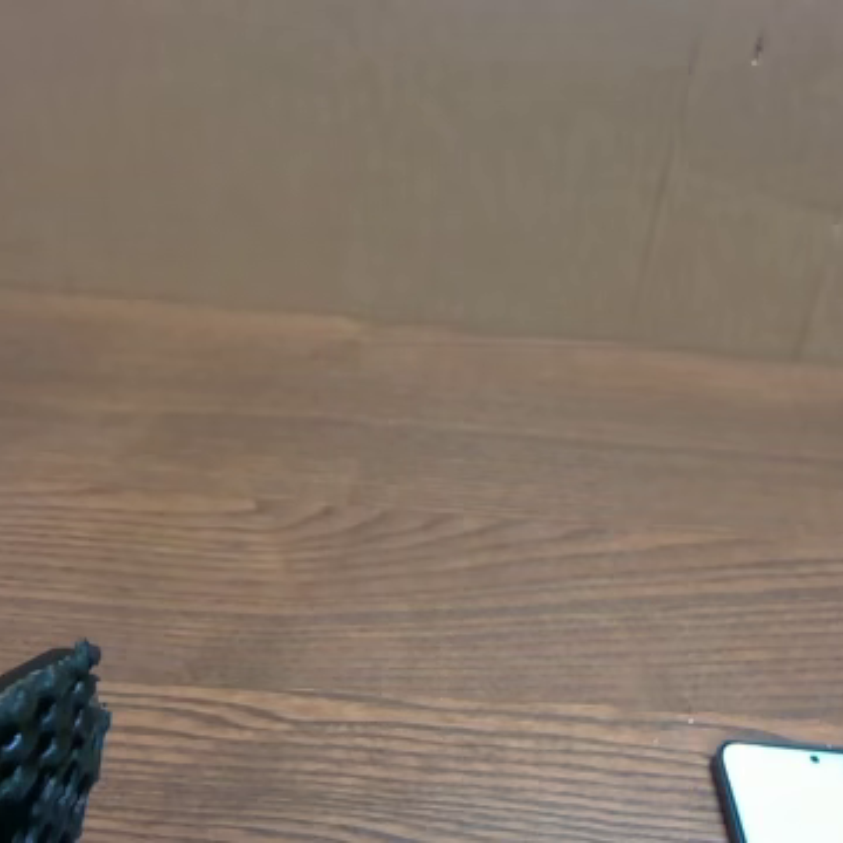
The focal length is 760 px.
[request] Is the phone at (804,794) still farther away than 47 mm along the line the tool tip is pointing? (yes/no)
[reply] yes
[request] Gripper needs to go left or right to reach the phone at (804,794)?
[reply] right
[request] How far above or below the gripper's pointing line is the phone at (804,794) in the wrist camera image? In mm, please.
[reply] 170 mm down
